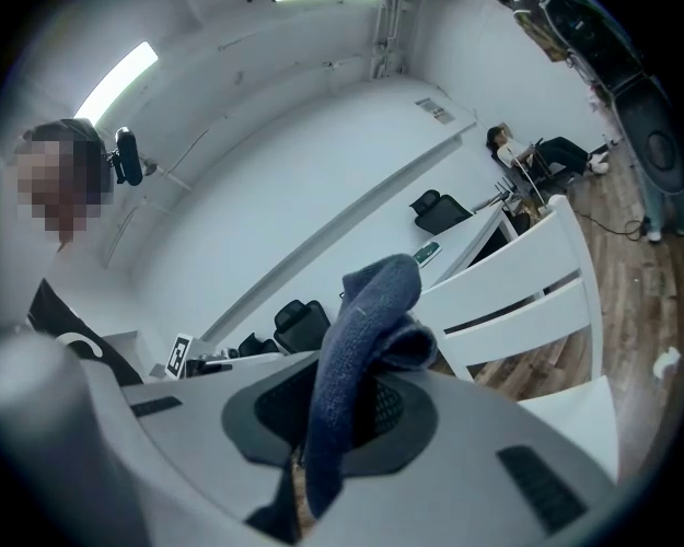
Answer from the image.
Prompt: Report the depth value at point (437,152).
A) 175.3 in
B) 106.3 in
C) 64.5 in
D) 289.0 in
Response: C

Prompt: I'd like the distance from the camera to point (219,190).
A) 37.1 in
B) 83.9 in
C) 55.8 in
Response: C

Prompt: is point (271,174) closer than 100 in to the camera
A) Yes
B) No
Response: A

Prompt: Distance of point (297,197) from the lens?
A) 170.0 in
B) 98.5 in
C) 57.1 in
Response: C

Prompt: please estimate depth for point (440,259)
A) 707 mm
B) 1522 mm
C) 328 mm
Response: A

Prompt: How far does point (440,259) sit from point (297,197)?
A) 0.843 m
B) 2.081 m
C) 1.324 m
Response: C

